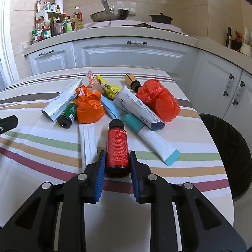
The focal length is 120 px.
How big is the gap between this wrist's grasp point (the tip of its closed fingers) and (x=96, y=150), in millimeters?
31

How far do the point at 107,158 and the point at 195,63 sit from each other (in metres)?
0.86

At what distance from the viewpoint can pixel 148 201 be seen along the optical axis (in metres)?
0.07

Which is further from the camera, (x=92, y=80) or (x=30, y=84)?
(x=30, y=84)

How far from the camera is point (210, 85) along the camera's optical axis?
534 mm

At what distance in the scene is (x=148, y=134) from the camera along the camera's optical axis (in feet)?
0.48

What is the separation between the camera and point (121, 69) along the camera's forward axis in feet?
1.24

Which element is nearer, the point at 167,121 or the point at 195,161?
the point at 195,161

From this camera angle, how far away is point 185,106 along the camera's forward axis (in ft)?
0.71

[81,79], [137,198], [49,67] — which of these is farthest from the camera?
[49,67]

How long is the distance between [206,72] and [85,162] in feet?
2.53

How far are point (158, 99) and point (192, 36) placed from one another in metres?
1.07

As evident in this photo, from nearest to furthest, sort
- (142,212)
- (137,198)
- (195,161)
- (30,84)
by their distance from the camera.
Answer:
(137,198), (142,212), (195,161), (30,84)

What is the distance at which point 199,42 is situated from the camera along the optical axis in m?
0.50

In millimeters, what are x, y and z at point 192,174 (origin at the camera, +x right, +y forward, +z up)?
(78, 115, -55)

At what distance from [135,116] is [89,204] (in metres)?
0.12

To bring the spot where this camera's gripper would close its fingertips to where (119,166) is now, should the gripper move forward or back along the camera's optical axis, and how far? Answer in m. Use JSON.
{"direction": "back", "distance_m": 0.026}

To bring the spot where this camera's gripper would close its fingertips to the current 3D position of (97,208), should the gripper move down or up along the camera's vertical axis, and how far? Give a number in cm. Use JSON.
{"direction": "down", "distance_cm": 4.1}

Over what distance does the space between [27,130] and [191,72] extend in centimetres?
91.4

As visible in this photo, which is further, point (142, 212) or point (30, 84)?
point (30, 84)

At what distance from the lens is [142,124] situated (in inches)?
6.05

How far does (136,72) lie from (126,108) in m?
0.23

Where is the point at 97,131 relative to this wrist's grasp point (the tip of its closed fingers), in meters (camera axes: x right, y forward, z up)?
(-0.031, 0.032, 0.027)

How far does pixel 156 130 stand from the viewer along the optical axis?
166mm

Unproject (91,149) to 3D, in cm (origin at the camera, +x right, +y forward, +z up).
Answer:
(-4.2, 13.9, -2.8)

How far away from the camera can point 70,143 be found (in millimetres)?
144

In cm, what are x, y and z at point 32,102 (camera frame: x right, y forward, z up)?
(-22.6, 22.2, 5.8)
